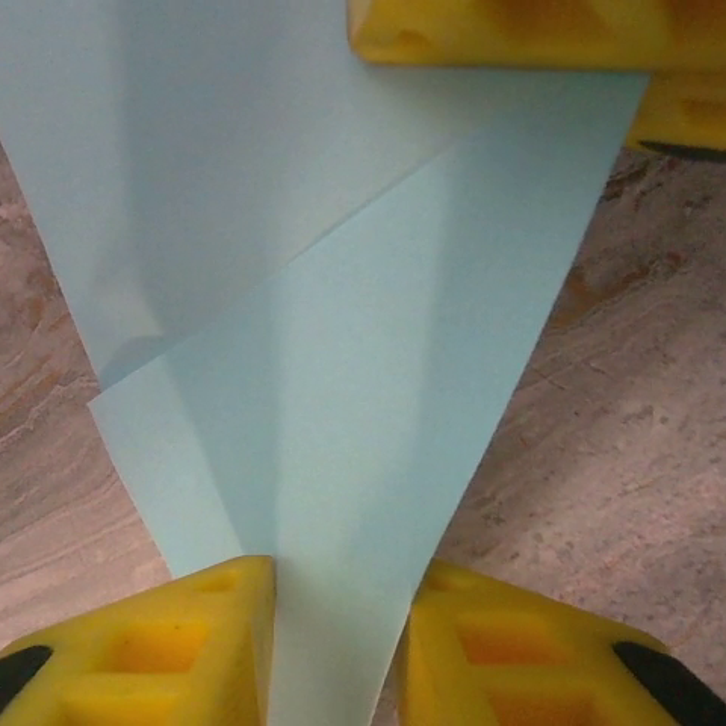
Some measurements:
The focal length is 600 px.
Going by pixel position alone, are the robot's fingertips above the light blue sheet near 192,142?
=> no
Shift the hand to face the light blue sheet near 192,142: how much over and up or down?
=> 0.024 m to the left / 0.062 m up
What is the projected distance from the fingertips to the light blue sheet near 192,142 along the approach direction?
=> 0.039 m
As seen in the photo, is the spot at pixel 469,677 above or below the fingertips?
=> below
